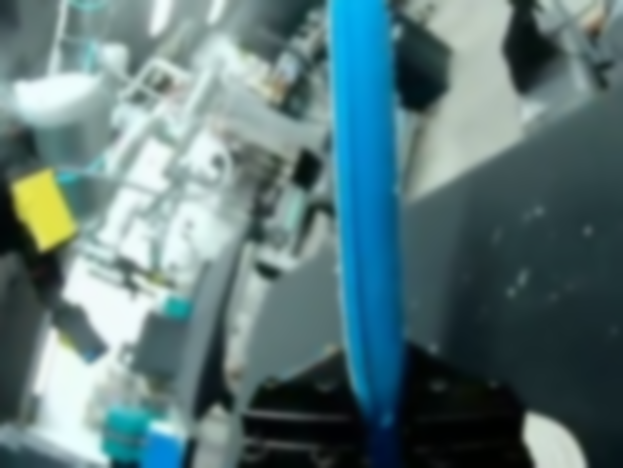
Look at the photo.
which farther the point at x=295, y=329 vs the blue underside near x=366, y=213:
the point at x=295, y=329
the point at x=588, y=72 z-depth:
0.71 m
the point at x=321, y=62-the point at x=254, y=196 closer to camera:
the point at x=321, y=62
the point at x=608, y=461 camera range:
0.10 m
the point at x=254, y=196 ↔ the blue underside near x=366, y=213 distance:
4.13 m
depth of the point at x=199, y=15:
4.85 m
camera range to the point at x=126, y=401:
4.57 m
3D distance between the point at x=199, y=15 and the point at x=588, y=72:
5.42 m
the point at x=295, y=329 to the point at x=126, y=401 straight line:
5.24 m
